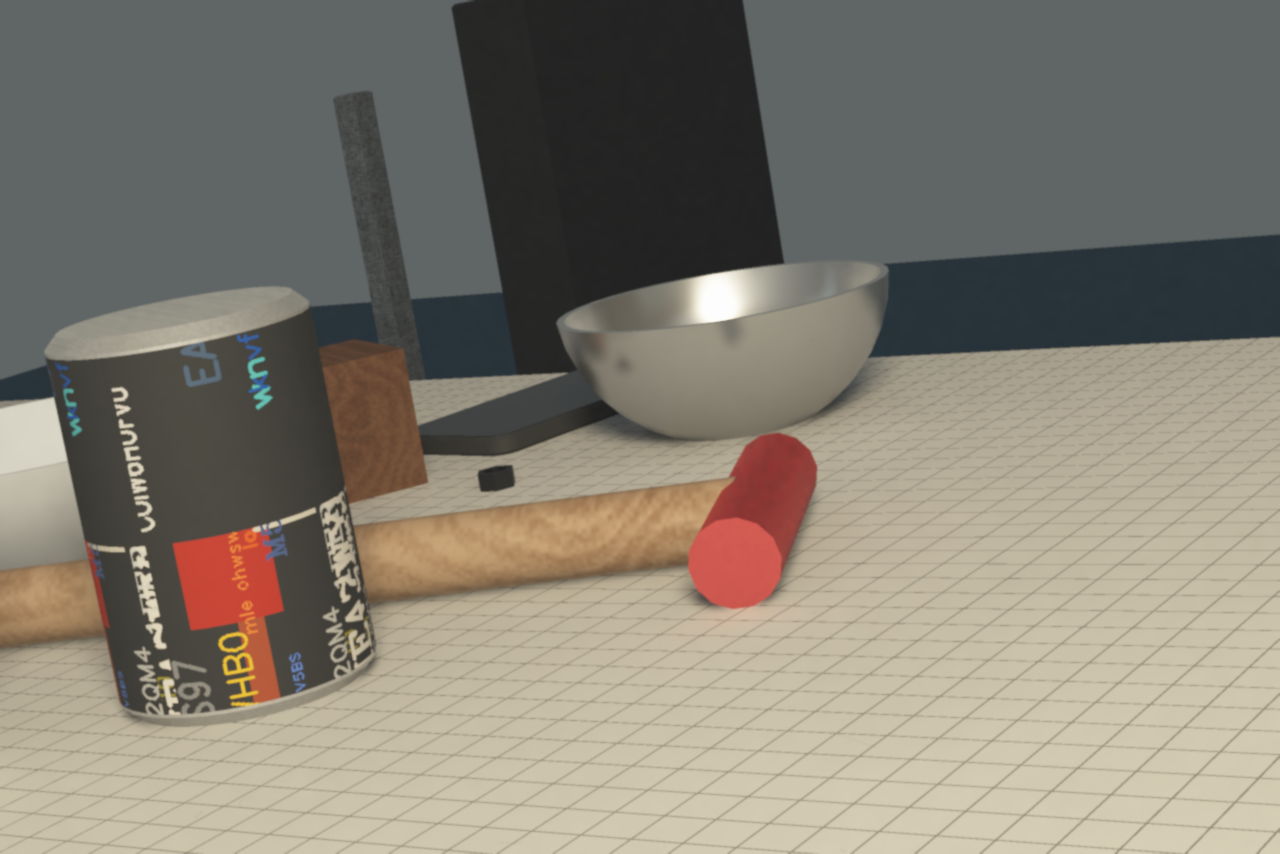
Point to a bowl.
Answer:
(732, 355)

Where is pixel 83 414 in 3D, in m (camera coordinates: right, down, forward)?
(-0.150, -0.003, 0.673)

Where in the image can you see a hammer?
[524, 545]

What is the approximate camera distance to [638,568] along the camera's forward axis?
0.766 m

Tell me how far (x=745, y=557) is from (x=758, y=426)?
23.2 centimetres

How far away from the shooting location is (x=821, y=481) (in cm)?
85.2

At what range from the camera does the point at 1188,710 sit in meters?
0.566

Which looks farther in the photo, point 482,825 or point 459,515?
point 459,515

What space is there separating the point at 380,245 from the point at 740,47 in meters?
0.759

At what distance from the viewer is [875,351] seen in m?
4.791

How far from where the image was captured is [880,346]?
15.862 feet

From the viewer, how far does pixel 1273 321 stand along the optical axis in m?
4.422

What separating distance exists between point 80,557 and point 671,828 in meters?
0.382

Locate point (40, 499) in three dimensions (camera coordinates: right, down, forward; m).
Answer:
(-0.202, 0.024, 0.842)

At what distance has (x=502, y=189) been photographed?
324.8cm

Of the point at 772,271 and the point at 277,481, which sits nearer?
the point at 277,481

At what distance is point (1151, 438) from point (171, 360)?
0.341m

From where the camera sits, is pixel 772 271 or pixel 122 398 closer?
pixel 122 398

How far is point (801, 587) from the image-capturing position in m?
0.724
